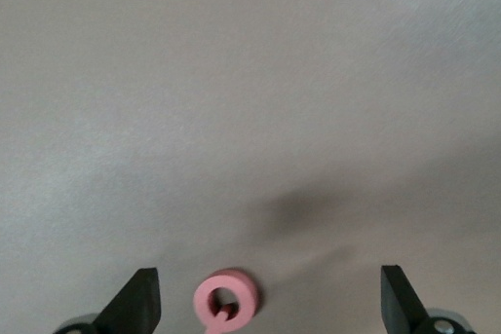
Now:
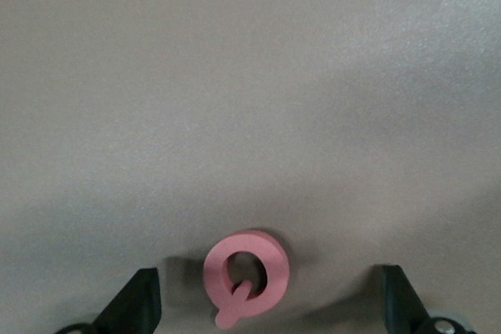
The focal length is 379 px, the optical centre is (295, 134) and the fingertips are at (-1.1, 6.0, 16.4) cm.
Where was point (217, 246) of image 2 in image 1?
[203, 284]
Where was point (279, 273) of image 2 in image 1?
[248, 302]
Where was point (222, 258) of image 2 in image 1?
[207, 292]
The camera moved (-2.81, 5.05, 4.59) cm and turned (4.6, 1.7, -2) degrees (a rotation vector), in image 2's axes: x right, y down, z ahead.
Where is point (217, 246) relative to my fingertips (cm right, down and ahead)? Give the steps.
Match in image 1: (203, 284)
Lens distortion: small
With the camera's turn undone = (203, 284) rotated by (-4.6, -1.7, 2) degrees = (181, 318)
Disparity in y = 318 - 246 = 72 px
Pixels from centre = 318 - 134 = 184 px
Depth = (focal length * move down - pixels from centre * move ahead) / disparity = (379 * 5.05 - 184 * 4.59) / 72 = (1913.95 - 844.56) / 72 = 1069.39 / 72 = 14.9 cm
Right of the camera = (x - centre x) * depth / focal length = (217 - 295) * 14.9 / 379 = -3.1 cm
Down from the camera = (y - centre y) * depth / focal length = (246 - 134) * 14.9 / 379 = 4.4 cm
From the fingertips = (right, down, depth) - fingertips = (-3.1, 4.4, 14.9) - (-1.1, 6.0, 16.4) = (-2.0, -1.6, -1.5) cm
Between the fingers? no
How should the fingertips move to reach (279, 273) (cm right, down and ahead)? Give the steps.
Match in image 1: (248, 302)
Lens distortion: small
With the camera's turn undone = (248, 302) rotated by (-4.6, -1.7, 2) degrees = (228, 339)
Disparity in y = 339 - 273 = 66 px
Pixels from centre = 339 - 134 = 205 px
Depth = (focal length * move down - pixels from centre * move ahead) / disparity = (379 * 5.05 - 205 * 4.59) / 66 = (1913.95 - 940.95) / 66 = 973 / 66 = 14.7 cm
Right of the camera = (x - centre x) * depth / focal length = (279 - 295) * 14.7 / 379 = -0.6 cm
Down from the camera = (y - centre y) * depth / focal length = (273 - 134) * 14.7 / 379 = 5.4 cm
From the fingertips = (right, down, depth) - fingertips = (-0.6, 5.4, 14.7) - (-1.1, 6.0, 16.4) = (0.5, -0.6, -1.7) cm
Between the fingers? yes
